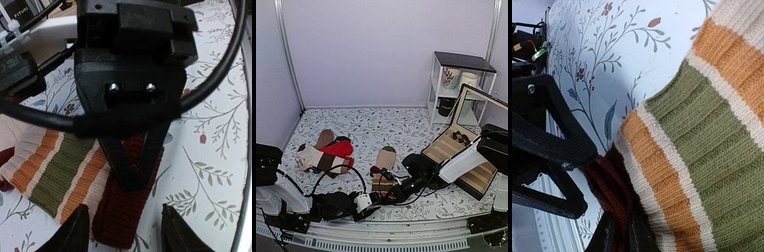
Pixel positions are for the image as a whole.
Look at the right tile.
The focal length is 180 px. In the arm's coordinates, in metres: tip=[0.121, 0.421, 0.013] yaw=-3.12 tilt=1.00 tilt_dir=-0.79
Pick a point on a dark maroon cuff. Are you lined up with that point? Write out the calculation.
Dark maroon cuff: at (608, 184)
Going straight down, the gripper lands at: (621, 216)
Offset right in the picture ≈ 0.000 m
Offset up in the picture ≈ 0.021 m
Picture right, in the arm's axes = (cos(yaw), sin(yaw)) = (cos(-3.12), sin(-3.12)) = (-1.000, -0.022)
Picture up, in the arm's axes = (-sin(yaw), cos(yaw)) = (0.022, -1.000)
Move = offset right × picture right + offset up × picture up = 0.000 × (-1.000, -0.022) + 0.021 × (0.022, -1.000) = (0.000, -0.021) m
New position = tip + move = (0.121, 0.421) + (0.000, -0.021) = (0.121, 0.400) m
Length of the move = √(0.000² + (-0.021)²) = 0.021 m
Lined up (within 0.02 m)? 0.021 ≥ 0.02, so no
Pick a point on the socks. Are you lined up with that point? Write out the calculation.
Socks: at (713, 132)
Going straight down, the gripper lands at: (621, 216)
Offset right in the picture ≈ 0.055 m
Offset up in the picture ≈ 0.041 m
Picture right, in the arm's axes = (cos(yaw), sin(yaw)) = (cos(-3.12), sin(-3.12)) = (-1.000, -0.022)
Picture up, in the arm's axes = (-sin(yaw), cos(yaw)) = (0.022, -1.000)
Move = offset right × picture right + offset up × picture up = 0.055 × (-1.000, -0.022) + 0.041 × (0.022, -1.000) = (-0.054, -0.042) m
New position = tip + move = (0.121, 0.421) + (-0.054, -0.042) = (0.067, 0.379) m
Length of the move = √((-0.054)² + (-0.042)²) = 0.068 m
Lined up (within 0.02 m)? 0.068 ≥ 0.02, so no
